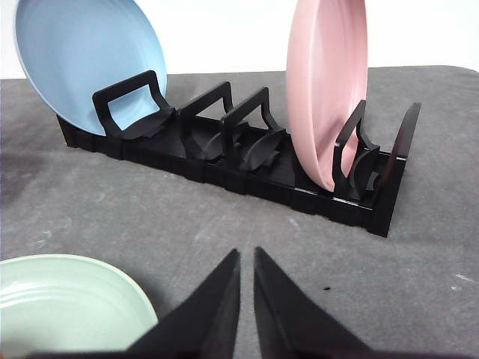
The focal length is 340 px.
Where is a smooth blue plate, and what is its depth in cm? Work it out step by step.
Pixel: (86, 60)
Endpoints: (23, 67), (165, 67)
Size in pixels = 165 − 23 = 142 px
Actual size ≈ 18.7 cm
Depth = focal length × actual size ÷ size in pixels = 340 × 18.7 ÷ 142 = 44.8 cm
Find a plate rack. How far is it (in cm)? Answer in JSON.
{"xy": [247, 161], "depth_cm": 35.2}
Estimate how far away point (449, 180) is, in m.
0.36
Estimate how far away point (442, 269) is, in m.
0.26
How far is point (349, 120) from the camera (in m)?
0.31
